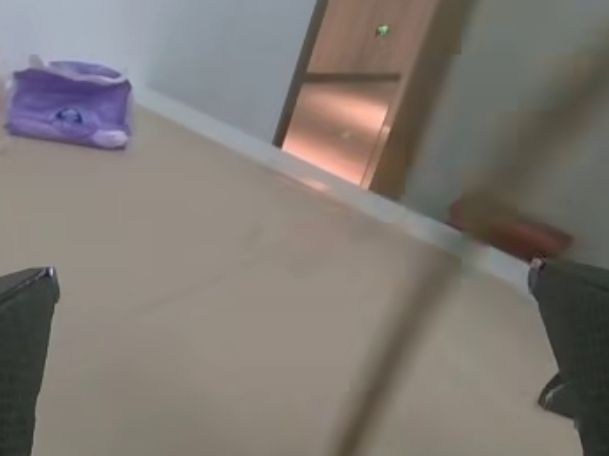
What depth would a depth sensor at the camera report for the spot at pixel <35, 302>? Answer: 9 centimeters.
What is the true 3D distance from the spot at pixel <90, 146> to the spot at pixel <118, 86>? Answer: 7 centimeters.
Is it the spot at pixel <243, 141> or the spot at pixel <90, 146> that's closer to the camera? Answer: The spot at pixel <90, 146>.
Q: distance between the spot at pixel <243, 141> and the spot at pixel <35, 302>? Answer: 78 centimeters.
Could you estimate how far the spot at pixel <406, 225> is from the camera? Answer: 77 centimeters.
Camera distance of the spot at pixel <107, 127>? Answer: 68 centimeters.
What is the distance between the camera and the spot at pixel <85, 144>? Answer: 67 centimeters.
